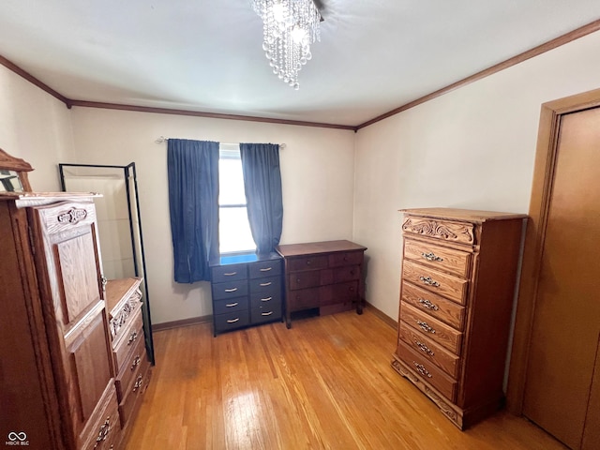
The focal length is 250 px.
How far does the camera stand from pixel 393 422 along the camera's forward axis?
172cm

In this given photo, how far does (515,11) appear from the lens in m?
1.23

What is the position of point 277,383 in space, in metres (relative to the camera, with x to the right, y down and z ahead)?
(-0.19, 1.34, 2.07)

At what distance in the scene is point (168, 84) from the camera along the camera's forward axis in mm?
2049

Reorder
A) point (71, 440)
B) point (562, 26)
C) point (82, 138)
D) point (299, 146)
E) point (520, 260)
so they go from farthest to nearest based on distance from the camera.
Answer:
1. point (299, 146)
2. point (82, 138)
3. point (520, 260)
4. point (562, 26)
5. point (71, 440)

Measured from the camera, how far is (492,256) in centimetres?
158

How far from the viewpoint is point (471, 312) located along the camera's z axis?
1586mm

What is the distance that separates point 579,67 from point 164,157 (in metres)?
3.34

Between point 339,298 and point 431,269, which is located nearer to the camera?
point 431,269

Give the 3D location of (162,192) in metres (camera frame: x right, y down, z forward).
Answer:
(-1.53, -0.36, 2.72)

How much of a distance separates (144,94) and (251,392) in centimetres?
275

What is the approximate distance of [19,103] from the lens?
1.72 meters

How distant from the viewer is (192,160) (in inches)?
107

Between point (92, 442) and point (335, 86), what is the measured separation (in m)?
2.74

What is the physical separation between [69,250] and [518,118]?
2.74 meters

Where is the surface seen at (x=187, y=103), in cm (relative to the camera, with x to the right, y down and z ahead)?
(-113, -122, 247)

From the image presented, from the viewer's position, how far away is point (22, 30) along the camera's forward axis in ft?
4.35

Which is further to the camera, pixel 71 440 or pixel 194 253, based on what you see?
pixel 194 253

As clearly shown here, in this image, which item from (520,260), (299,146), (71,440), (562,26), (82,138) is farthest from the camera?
(299,146)

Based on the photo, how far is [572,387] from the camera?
59.5 inches

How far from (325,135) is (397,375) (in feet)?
9.31

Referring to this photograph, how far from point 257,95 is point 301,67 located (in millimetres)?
658
